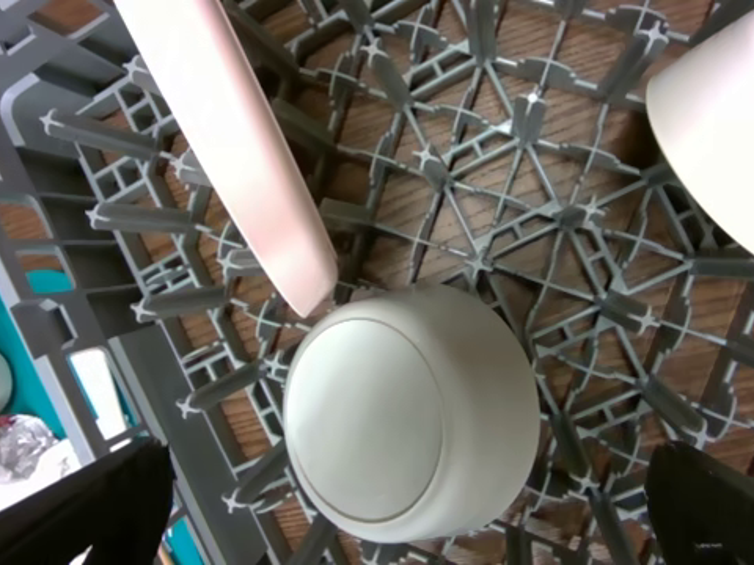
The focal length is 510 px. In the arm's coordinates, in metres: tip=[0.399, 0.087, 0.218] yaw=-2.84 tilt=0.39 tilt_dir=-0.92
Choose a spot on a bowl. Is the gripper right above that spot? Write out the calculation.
Bowl: at (410, 411)
Where the gripper would land: (446, 358)
Offset right in the image ≈ -0.014 m
Offset up in the image ≈ -0.020 m
Image right, in the arm's axes = (cos(yaw), sin(yaw)) = (cos(-2.84), sin(-2.84)) = (-0.955, -0.297)
Image up, in the arm's axes = (-sin(yaw), cos(yaw)) = (0.297, -0.955)
Move = offset right × image right + offset up × image up = -0.014 × (-0.955, -0.297) + (-0.020) × (0.297, -0.955) = (0.007, 0.023) m
Goal = tip + move = (0.399, 0.087) + (0.007, 0.023) = (0.406, 0.110) m
Length of the move = √(0.007² + 0.023²) = 0.024 m
Lined up (within 0.02 m)? 0.024 ≥ 0.02, so no
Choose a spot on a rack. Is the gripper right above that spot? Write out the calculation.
Rack: at (54, 174)
Where the gripper would land: (446, 358)
Offset right in the image ≈ -0.247 m
Offset up in the image ≈ 0.086 m
Image right, in the arm's axes = (cos(yaw), sin(yaw)) = (cos(-2.84), sin(-2.84)) = (-0.955, -0.297)
Image up, in the arm's axes = (-sin(yaw), cos(yaw)) = (0.297, -0.955)
Move = offset right × image right + offset up × image up = -0.247 × (-0.955, -0.297) + 0.086 × (0.297, -0.955) = (0.261, -0.009) m
Goal = tip + move = (0.399, 0.087) + (0.261, -0.009) = (0.660, 0.078) m
Length of the move = √(0.261² + (-0.009)²) = 0.261 m
Lined up (within 0.02 m)? 0.261 ≥ 0.02, so no
